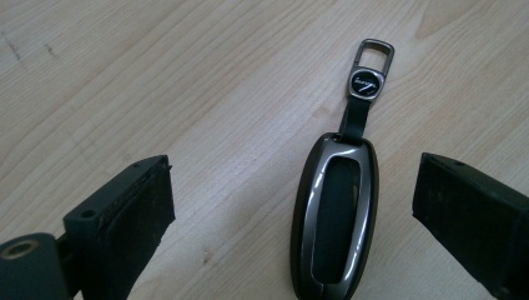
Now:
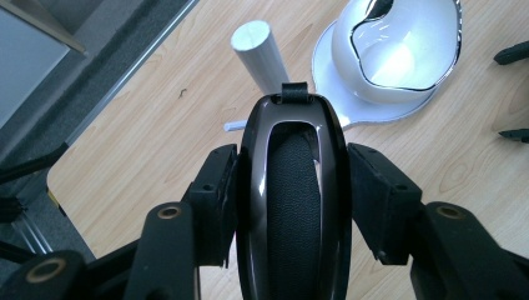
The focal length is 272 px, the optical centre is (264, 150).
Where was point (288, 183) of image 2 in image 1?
moved
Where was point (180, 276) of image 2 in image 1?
on the gripper
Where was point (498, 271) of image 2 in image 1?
on the gripper
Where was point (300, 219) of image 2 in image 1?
moved
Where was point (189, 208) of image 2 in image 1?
on the gripper
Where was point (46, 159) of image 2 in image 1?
out of view
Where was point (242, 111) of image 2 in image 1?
out of view
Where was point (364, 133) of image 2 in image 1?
out of view
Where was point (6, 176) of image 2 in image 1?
out of view
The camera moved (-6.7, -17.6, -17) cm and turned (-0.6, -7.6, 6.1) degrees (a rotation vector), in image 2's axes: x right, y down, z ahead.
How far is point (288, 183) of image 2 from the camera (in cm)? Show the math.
Same point in image 1: it moved, so can't triangulate
Depth ≈ 9.6 cm
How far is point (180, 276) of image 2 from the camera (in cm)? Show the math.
Same point in image 1: it moves with the camera, so can't triangulate
Depth ≈ 5.0 cm
